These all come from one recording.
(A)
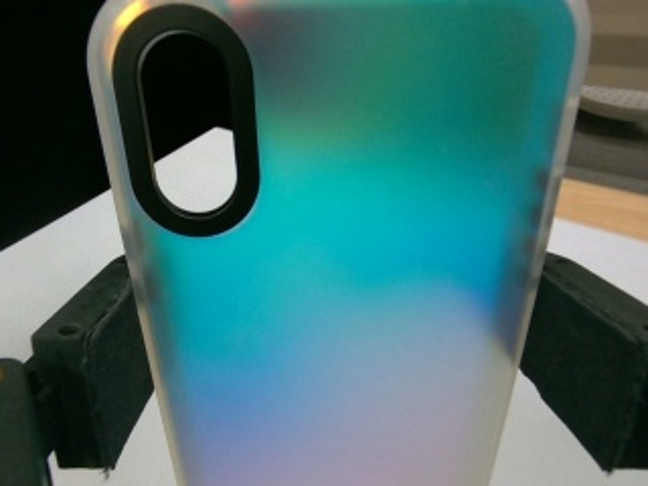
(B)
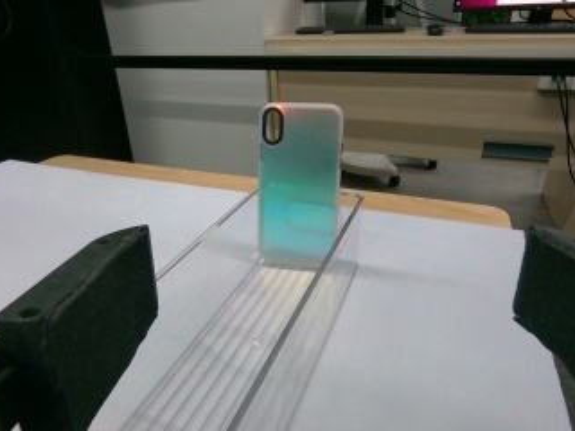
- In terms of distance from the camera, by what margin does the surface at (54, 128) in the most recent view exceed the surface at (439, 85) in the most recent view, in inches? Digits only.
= 10.3
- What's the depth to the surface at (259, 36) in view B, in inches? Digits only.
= 56.3
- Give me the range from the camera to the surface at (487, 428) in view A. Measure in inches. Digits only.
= 3.5
